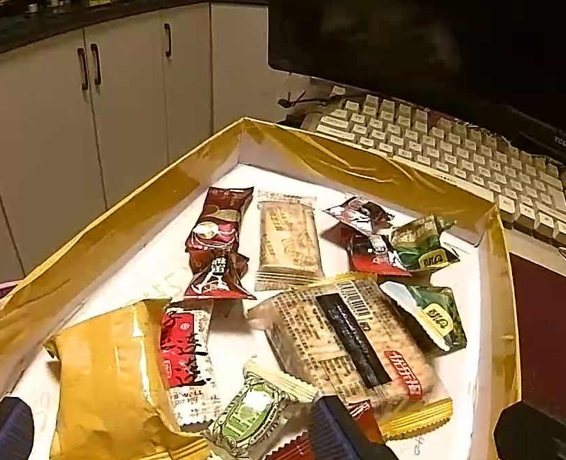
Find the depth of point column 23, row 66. 32.3 inches
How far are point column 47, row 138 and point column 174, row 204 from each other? 34.8 inches
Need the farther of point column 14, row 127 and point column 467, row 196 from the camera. point column 14, row 127
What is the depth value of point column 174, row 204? 11.2 inches
